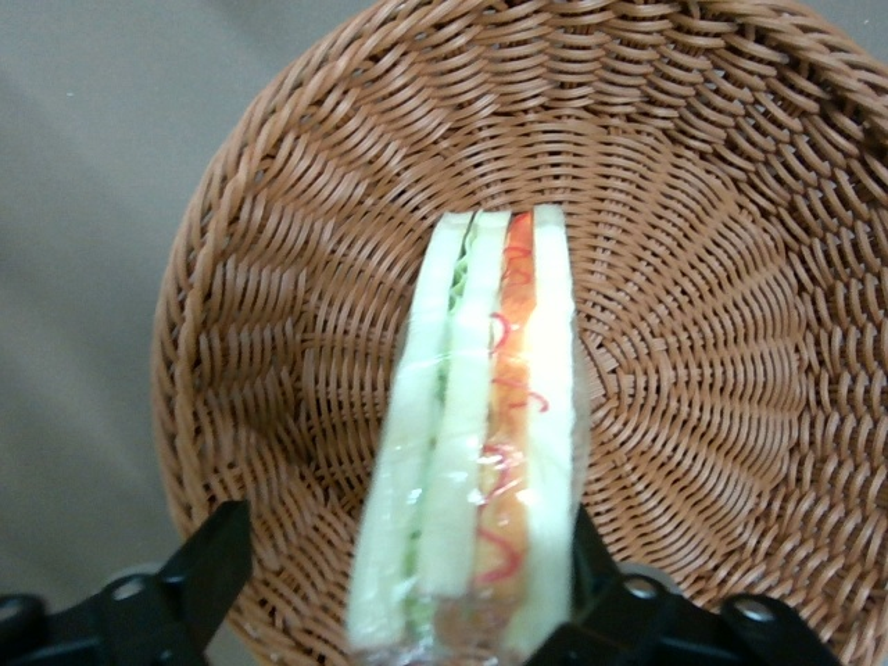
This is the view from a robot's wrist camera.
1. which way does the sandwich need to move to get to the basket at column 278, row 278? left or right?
left
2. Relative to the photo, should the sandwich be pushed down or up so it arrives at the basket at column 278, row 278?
up
